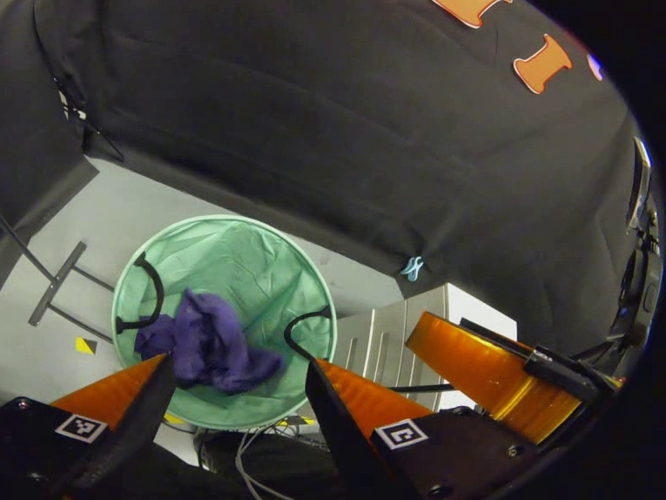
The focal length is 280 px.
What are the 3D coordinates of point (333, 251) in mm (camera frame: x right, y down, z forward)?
(4, 5, 947)

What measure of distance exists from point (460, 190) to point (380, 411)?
71.8 cm

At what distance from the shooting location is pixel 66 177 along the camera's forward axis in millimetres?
503

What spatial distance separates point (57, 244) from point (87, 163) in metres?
0.336

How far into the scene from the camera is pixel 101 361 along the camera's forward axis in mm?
373

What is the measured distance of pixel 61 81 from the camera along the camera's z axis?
32.0 centimetres

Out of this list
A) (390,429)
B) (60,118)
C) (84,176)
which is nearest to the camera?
(390,429)

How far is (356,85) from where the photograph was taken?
50.0cm

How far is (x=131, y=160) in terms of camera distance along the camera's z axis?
0.626 m

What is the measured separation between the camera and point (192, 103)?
0.513 meters

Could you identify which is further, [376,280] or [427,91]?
[376,280]

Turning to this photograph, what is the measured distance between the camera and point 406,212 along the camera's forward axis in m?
0.801

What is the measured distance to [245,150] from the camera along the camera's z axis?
2.133ft

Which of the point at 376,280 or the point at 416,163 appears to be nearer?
the point at 416,163

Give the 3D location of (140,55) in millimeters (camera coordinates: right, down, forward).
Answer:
(-382, -517, 366)

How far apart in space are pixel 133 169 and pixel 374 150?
2.293 ft

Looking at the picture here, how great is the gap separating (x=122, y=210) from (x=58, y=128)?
0.360 meters

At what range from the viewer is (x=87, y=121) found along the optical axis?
0.496 meters

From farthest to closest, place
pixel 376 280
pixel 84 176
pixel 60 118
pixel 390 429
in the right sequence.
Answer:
pixel 376 280 > pixel 84 176 > pixel 60 118 > pixel 390 429

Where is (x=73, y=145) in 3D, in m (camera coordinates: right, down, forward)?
(-0.733, -0.367, 0.497)

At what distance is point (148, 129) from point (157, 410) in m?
0.782

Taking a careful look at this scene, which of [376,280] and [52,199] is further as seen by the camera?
[376,280]

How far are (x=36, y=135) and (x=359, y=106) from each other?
2.693ft
